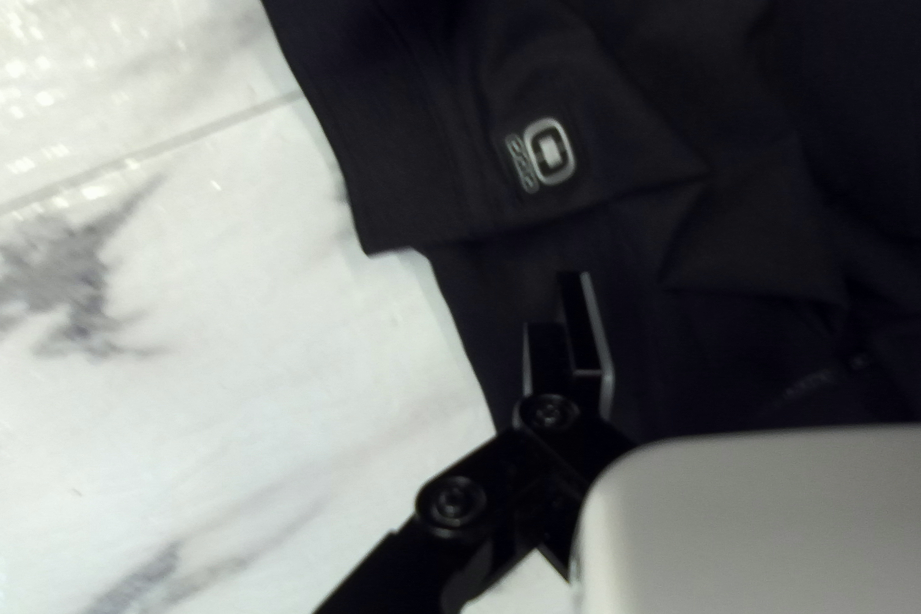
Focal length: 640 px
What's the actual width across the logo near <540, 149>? 18 mm
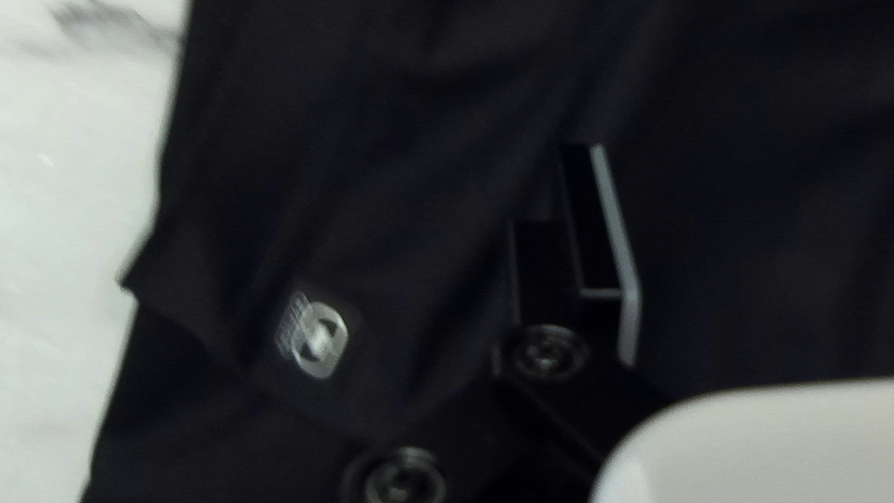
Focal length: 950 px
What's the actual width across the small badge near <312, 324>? 18 mm
